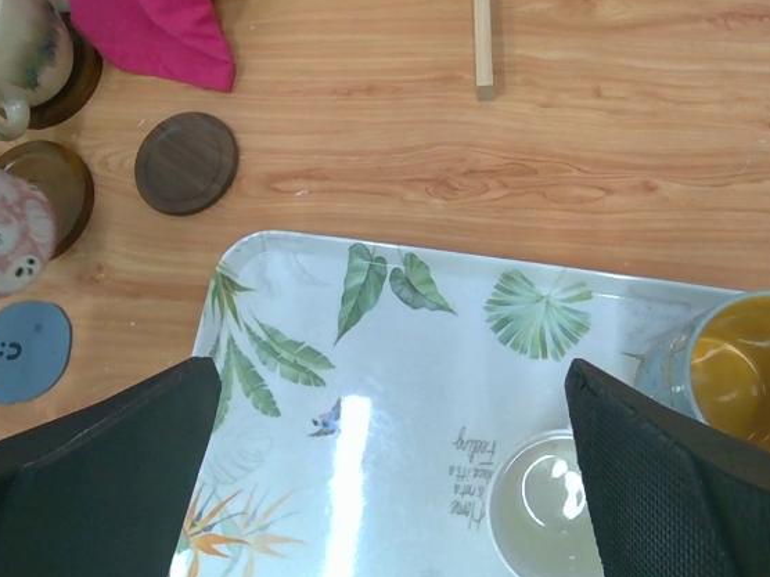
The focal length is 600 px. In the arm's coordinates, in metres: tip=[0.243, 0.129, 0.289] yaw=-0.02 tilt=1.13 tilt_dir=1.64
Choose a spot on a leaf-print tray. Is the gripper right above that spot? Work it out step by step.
Leaf-print tray: at (391, 350)
Where the gripper would land: (473, 421)
Offset right in the picture ~ -0.056 m
Offset up in the picture ~ 0.049 m
Picture right, in the arm's axes = (cos(yaw), sin(yaw)) = (cos(-0.02), sin(-0.02)) = (1.000, -0.020)
Picture up, in the arm's axes = (-sin(yaw), cos(yaw)) = (0.020, 1.000)
Move = offset right * picture right + offset up * picture up = -0.056 * (1.000, -0.020) + 0.049 * (0.020, 1.000) = (-0.055, 0.050) m
Goal = tip + move = (0.243, 0.129) + (-0.055, 0.050) = (0.188, 0.179) m
Length of the move = sqrt((-0.055)**2 + 0.050**2) = 0.074 m
Lined up (within 0.02 m)? 0.074 >= 0.02, so no
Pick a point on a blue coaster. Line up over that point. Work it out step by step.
Blue coaster: at (24, 352)
Where the gripper would land: (473, 421)
Offset right in the picture ~ -0.359 m
Offset up in the picture ~ 0.056 m
Picture right, in the arm's axes = (cos(yaw), sin(yaw)) = (cos(-0.02), sin(-0.02)) = (1.000, -0.020)
Picture up, in the arm's axes = (-sin(yaw), cos(yaw)) = (0.020, 1.000)
Move = offset right * picture right + offset up * picture up = -0.359 * (1.000, -0.020) + 0.056 * (0.020, 1.000) = (-0.358, 0.063) m
Goal = tip + move = (0.243, 0.129) + (-0.358, 0.063) = (-0.115, 0.192) m
Length of the move = sqrt((-0.358)**2 + 0.063**2) = 0.364 m
Lined up before moving (within 0.02 m)? 0.364 >= 0.02, so no
